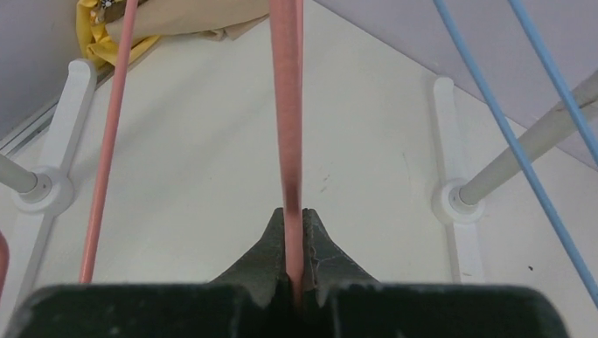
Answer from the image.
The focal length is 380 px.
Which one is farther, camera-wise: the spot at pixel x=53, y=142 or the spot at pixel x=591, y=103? the spot at pixel x=53, y=142
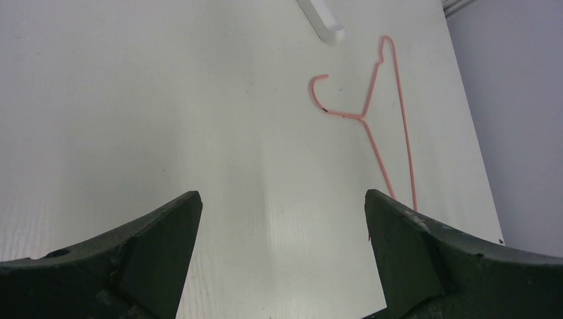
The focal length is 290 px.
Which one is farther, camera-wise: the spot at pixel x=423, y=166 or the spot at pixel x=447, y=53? the spot at pixel x=447, y=53
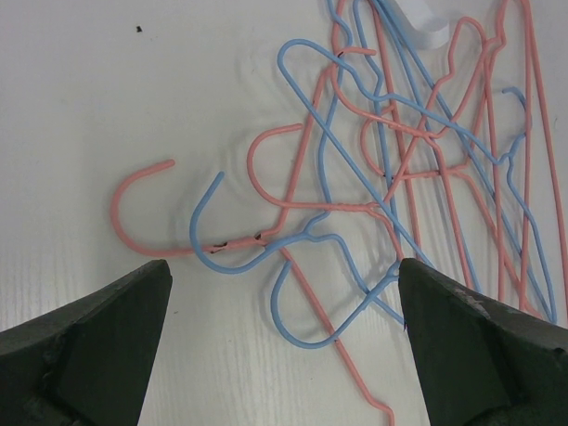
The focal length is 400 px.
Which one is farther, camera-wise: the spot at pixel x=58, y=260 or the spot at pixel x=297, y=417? the spot at pixel x=297, y=417
